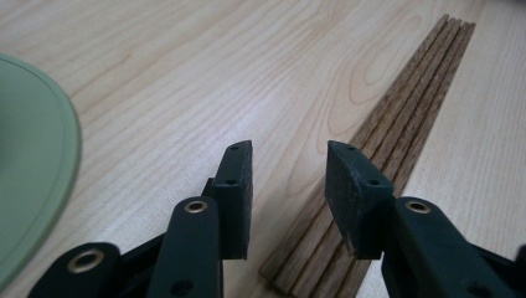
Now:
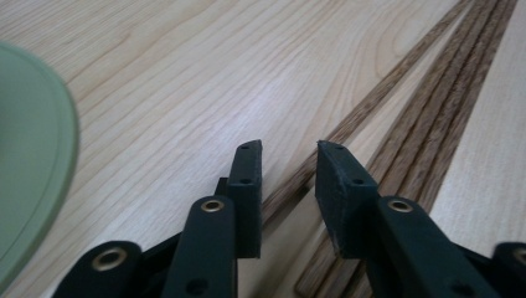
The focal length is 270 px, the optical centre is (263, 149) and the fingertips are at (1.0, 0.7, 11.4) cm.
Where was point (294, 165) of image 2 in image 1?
[276, 177]
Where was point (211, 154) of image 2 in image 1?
[202, 165]
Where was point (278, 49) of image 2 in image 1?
[265, 73]
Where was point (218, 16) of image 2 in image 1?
[212, 42]
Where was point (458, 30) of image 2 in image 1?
[419, 64]
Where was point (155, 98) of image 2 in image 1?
[153, 114]
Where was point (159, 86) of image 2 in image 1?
[156, 103]
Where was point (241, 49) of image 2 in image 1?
[231, 72]
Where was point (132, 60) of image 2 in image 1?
[131, 78]
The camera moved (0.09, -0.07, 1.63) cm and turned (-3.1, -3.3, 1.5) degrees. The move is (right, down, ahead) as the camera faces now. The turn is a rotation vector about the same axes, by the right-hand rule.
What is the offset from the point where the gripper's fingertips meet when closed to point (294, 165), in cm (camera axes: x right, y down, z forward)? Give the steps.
Same point in image 1: (276, 177)
Lens distortion: small
With the camera's turn undone = (276, 177) rotated by (3.1, 3.3, -1.5) degrees = (292, 162)
Parallax in y = 162 - 165 = -3 px, too small to triangulate
Depth by eye: about 11.8 cm
Right of the camera = (x - centre x) * depth / focal length = (294 - 263) * 11.8 / 270 = 1.4 cm
Down from the camera = (y - centre y) * depth / focal length = (165 - 149) * 11.8 / 270 = 0.7 cm
From the fingertips = (right, down, depth) - fingertips = (1.4, 0.7, 11.8) - (1.0, 0.7, 11.4) = (0.4, 0.0, 0.4) cm
If I closed now, would that point be between the fingertips? yes
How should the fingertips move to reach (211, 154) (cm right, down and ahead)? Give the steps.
Same point in image 1: (202, 165)
Lens distortion: small
With the camera's turn undone = (202, 165) rotated by (3.1, 3.3, -1.5) degrees = (218, 152)
Parallax in x = 218 - 211 = 7 px, too small to triangulate
Depth by eye: about 11.9 cm
Right of the camera = (x - centre x) * depth / focal length = (211 - 263) * 11.9 / 270 = -2.3 cm
Down from the camera = (y - centre y) * depth / focal length = (154 - 149) * 11.9 / 270 = 0.2 cm
From the fingertips = (right, down, depth) - fingertips = (-2.3, 0.2, 11.9) - (1.0, 0.7, 11.4) = (-3.3, -0.5, 0.5) cm
If I closed now, would that point be between the fingertips? maybe
